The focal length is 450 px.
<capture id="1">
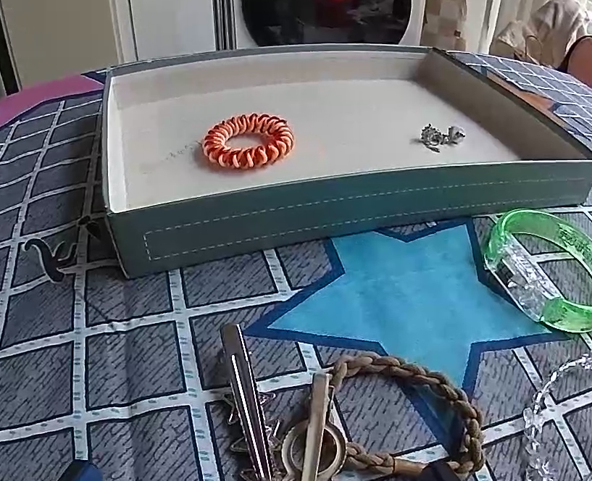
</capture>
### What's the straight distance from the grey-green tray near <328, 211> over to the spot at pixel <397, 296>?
About 0.048 metres apart.

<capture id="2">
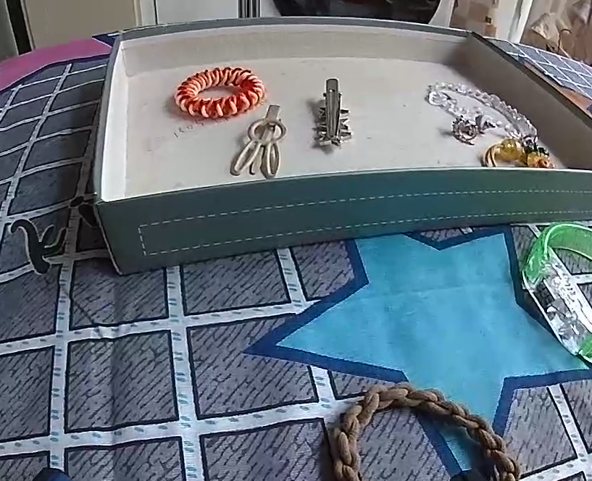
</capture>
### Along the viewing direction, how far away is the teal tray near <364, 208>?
It's roughly 0.171 metres from the lens.

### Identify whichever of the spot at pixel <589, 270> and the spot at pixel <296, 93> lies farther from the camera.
The spot at pixel <296, 93> sits farther back.

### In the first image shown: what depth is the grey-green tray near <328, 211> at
That's 0.198 metres.

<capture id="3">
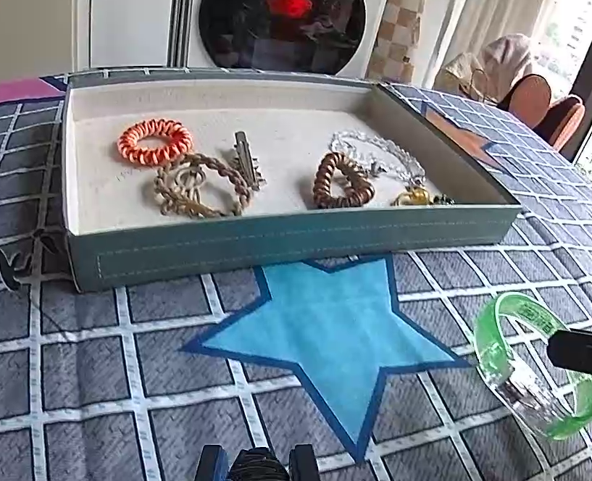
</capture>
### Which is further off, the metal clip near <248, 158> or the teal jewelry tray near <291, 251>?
It's the metal clip.

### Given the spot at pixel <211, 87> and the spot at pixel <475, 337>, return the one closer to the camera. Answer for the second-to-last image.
The spot at pixel <475, 337> is nearer the lens.

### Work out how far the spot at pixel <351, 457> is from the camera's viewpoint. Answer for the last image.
Estimated at 0.160 metres.

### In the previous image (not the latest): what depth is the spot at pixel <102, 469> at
0.108 metres or so.

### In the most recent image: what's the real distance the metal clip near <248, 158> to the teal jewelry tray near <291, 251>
It comes to 0.093 metres.

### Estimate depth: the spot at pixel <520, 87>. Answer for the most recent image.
It's 0.938 metres away.

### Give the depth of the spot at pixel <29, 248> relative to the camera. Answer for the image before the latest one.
Depth: 0.172 metres.

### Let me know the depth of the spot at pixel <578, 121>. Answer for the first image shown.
Somewhere near 0.404 metres.

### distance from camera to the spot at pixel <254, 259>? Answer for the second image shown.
It's roughly 0.172 metres from the lens.

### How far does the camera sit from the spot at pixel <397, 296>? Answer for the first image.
Maybe 0.184 metres.

